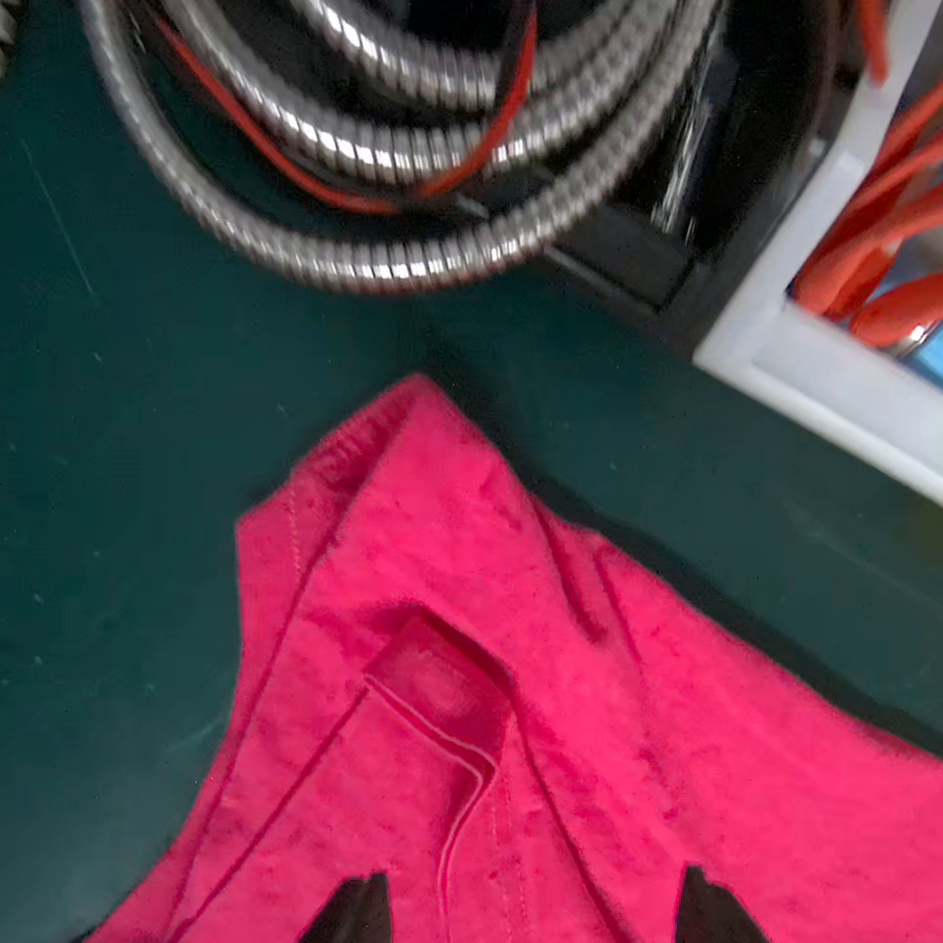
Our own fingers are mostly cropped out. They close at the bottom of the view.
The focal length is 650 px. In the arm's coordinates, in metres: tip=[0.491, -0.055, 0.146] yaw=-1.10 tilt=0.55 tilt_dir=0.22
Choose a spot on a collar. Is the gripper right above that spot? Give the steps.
Collar: at (430, 683)
Going straight down, the gripper lands at: (484, 748)
Offset right in the picture: about -0.017 m
Offset up in the picture: about 0.019 m
Picture right, in the arm's axes = (cos(yaw), sin(yaw)) = (cos(-1.10), sin(-1.10)) = (0.454, -0.891)
Picture up, in the arm's axes = (-sin(yaw), cos(yaw)) = (0.891, 0.454)
Move = offset right * picture right + offset up * picture up = -0.017 * (0.454, -0.891) + 0.019 * (0.891, 0.454) = (0.009, 0.024) m
Goal = tip + move = (0.491, -0.055) + (0.009, 0.024) = (0.500, -0.031) m
Distance to move = sqrt(0.009^2 + 0.024^2) = 0.026 m
Lined up (within 0.02 m)? 0.026 >= 0.02, so no
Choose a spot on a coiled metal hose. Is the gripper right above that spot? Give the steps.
Coiled metal hose: at (399, 263)
Going straight down, the gripper lands at: (484, 748)
Offset right in the picture: about -0.025 m
Offset up in the picture: about 0.131 m
Picture right, in the arm's axes = (cos(yaw), sin(yaw)) = (cos(-1.10), sin(-1.10)) = (0.454, -0.891)
Picture up, in the arm's axes = (-sin(yaw), cos(yaw)) = (0.891, 0.454)
Move = offset right * picture right + offset up * picture up = -0.025 * (0.454, -0.891) + 0.131 * (0.891, 0.454) = (0.105, 0.082) m
Goal = tip + move = (0.491, -0.055) + (0.105, 0.082) = (0.596, 0.027) m
Distance to move = sqrt(0.105^2 + 0.082^2) = 0.133 m
Lined up (within 0.02 m)? 0.133 >= 0.02, so no
